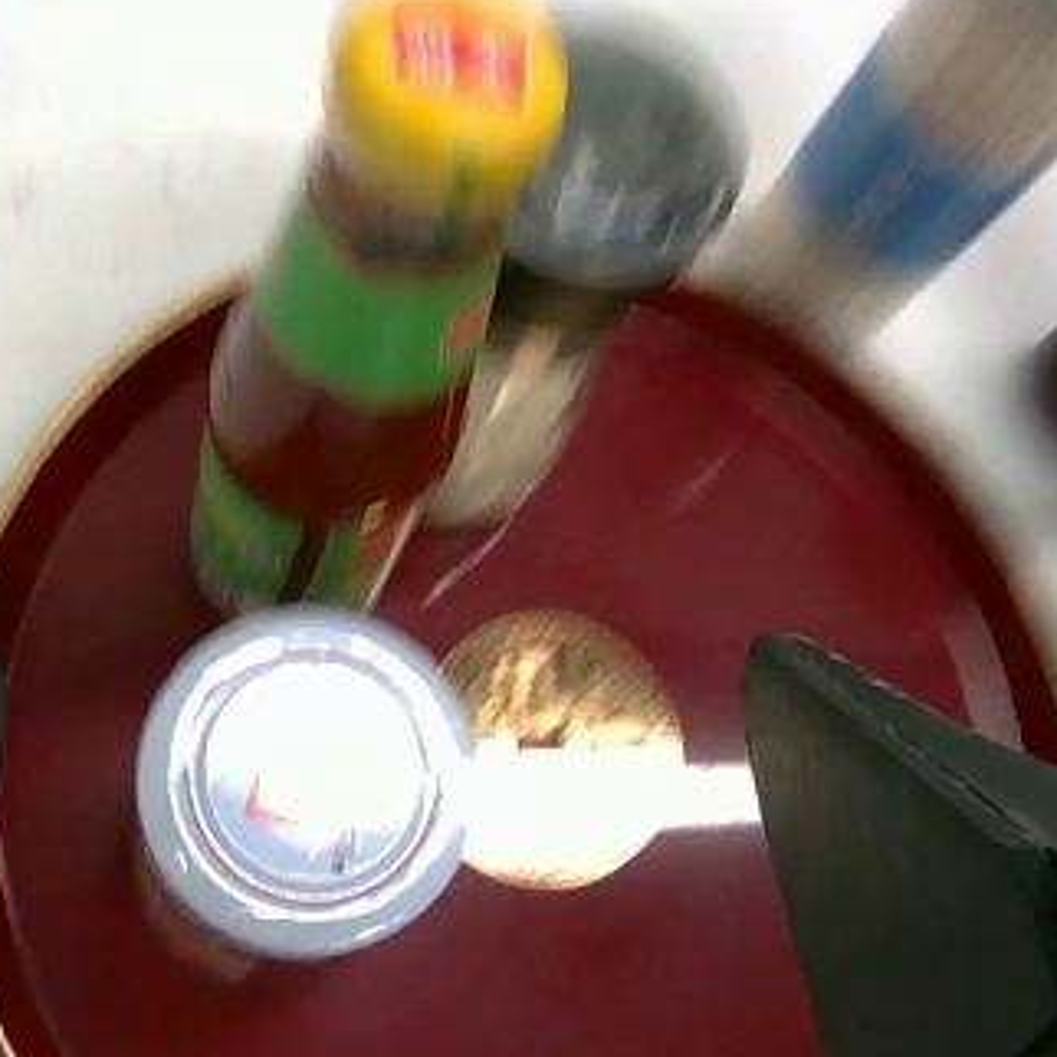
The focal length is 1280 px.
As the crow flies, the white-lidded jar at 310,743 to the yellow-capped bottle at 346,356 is 71 mm.
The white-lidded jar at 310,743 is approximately 58 mm in width.
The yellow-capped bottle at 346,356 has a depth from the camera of 213 mm.
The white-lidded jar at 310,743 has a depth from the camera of 232 mm.
